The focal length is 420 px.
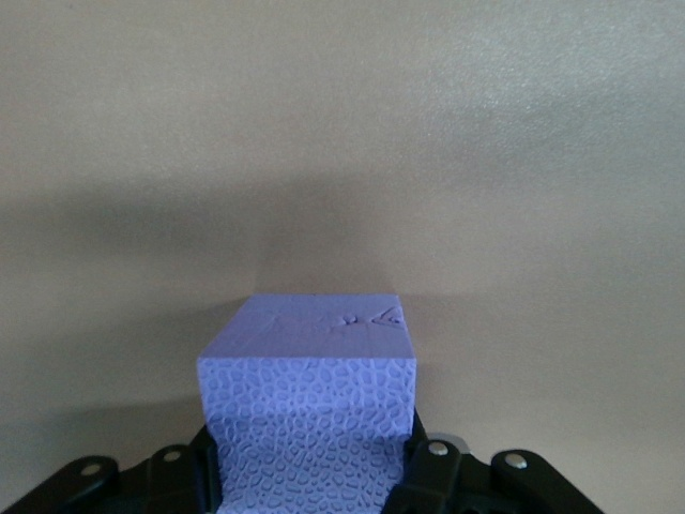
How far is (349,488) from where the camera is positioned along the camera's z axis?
0.128 metres

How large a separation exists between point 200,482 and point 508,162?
0.141 meters

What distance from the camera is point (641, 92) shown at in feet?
0.467

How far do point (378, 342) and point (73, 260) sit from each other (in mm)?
131

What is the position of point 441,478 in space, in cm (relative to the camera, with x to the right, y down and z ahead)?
(2.3, 5.3, 9.9)

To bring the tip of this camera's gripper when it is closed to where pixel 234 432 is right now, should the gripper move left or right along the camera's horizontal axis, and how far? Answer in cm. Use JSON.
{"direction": "left", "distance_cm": 2.2}

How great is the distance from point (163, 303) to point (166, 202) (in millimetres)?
42

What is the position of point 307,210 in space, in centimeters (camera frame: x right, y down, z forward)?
(-1.4, -1.8, 15.9)

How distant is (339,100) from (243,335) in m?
0.088

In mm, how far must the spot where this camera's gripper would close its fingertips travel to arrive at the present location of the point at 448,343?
59

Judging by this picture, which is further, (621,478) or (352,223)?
(621,478)

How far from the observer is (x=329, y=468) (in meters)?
0.127

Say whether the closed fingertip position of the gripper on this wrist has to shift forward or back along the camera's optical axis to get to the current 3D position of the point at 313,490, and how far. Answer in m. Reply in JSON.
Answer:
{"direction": "back", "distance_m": 0.036}

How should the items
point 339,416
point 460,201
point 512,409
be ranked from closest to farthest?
point 339,416, point 460,201, point 512,409

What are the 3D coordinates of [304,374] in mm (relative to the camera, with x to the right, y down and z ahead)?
(-12, 33, 119)

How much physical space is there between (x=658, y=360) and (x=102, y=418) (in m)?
0.241

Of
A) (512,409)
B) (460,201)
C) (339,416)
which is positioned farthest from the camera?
(512,409)

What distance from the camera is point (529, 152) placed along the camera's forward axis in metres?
0.149

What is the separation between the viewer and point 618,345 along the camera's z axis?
166 millimetres

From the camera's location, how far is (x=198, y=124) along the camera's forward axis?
152mm

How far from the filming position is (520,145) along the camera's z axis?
0.149 m

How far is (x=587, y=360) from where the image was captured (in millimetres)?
168

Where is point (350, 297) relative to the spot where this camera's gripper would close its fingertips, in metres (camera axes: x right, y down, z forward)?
(0.013, -0.044, 0.001)

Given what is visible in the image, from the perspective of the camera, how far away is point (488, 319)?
0.166 m

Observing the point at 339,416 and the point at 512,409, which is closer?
the point at 339,416

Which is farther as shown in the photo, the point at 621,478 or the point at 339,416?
the point at 621,478

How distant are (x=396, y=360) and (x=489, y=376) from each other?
0.075 meters
